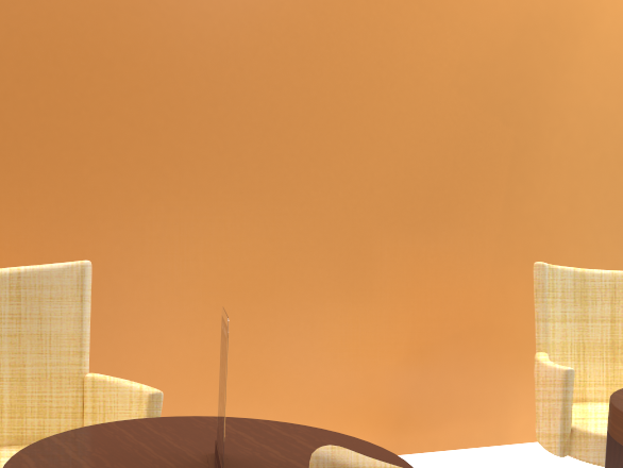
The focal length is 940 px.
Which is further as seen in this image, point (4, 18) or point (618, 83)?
point (618, 83)

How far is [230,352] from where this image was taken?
374 centimetres

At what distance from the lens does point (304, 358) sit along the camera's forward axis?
3898mm

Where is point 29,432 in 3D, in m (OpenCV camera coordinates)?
(-0.85, 0.60, 2.79)

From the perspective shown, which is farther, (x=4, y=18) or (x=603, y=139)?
(x=603, y=139)

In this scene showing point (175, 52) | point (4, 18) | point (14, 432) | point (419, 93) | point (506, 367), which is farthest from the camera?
point (506, 367)

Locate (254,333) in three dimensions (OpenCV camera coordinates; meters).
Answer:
(-0.23, 0.40, 3.78)

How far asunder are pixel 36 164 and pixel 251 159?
84 cm

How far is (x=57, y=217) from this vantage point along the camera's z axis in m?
3.39

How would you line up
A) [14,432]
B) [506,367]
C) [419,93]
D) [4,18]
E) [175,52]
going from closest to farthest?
[14,432] → [4,18] → [175,52] → [419,93] → [506,367]

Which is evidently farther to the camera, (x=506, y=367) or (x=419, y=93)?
(x=506, y=367)

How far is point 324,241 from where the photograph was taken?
12.8 feet

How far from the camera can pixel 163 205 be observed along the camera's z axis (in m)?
3.57

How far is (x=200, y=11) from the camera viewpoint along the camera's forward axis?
358cm

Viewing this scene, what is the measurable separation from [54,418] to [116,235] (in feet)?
2.89

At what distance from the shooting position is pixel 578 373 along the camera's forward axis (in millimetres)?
3782

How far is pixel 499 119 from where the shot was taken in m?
4.25

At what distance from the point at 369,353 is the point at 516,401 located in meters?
0.85

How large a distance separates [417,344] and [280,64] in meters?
1.35

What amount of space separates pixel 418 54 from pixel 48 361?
209 cm

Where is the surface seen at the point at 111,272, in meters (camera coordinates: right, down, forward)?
(-0.75, 0.14, 3.49)

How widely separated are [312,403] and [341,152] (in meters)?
1.05

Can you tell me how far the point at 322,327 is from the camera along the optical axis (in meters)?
3.93
